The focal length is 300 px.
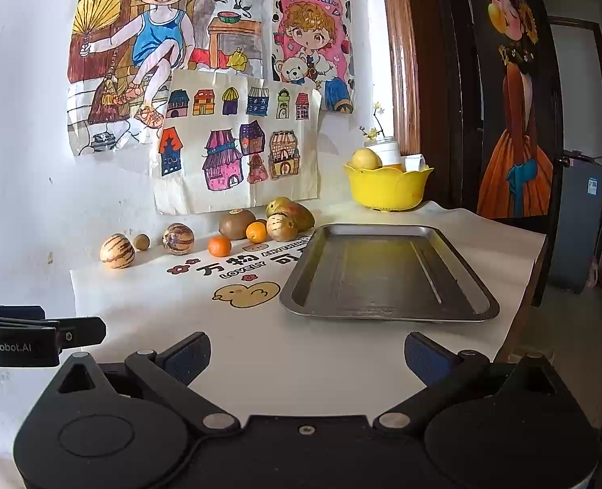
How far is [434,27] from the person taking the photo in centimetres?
66.1

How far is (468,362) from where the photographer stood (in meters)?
0.076

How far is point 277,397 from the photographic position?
171 mm

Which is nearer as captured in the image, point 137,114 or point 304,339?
point 304,339

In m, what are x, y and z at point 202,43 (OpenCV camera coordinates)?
(-0.178, -0.369, 0.436)

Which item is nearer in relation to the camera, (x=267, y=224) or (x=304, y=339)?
(x=304, y=339)

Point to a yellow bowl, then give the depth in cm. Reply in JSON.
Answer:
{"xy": [386, 185], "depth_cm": 60.1}

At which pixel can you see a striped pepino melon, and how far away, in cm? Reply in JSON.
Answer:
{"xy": [116, 251], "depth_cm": 36.2}

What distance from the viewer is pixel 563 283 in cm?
138.5

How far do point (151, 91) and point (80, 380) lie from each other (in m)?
0.488

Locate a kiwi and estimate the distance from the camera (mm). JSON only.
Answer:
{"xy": [236, 224], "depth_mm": 471}

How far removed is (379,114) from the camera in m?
0.738

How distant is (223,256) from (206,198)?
151 millimetres

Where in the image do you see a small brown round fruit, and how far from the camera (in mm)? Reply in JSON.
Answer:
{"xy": [141, 241], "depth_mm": 436}

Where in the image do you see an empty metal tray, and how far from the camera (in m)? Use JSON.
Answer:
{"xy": [388, 270], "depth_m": 0.349}

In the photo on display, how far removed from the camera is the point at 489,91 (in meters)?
0.794

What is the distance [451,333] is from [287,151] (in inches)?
19.63

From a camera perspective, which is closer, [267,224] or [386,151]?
[267,224]

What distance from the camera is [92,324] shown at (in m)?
0.151

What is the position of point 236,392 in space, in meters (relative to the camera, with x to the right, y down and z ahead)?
(-0.043, 0.095, 0.176)

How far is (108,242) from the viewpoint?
1.188 ft

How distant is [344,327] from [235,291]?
13.1 cm
